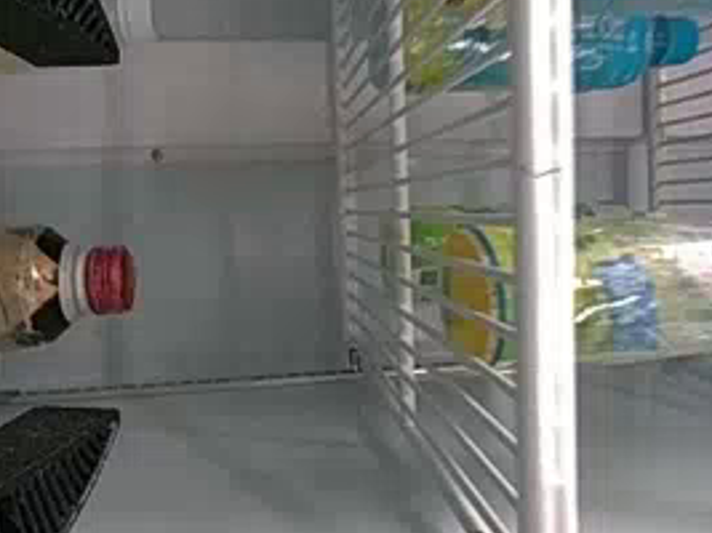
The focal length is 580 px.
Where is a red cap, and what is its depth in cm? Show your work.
Pixel: (110, 267)
Edge pixels: (110, 249), (110, 313)
Apparent span = 313 - 249 = 64 px
True span ~ 3.4 cm
Distance = focal length * true span / apparent span = 580 * 3.4 / 64 = 30.8 cm
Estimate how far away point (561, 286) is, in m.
0.148
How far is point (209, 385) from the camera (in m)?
0.440
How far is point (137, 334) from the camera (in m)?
0.486
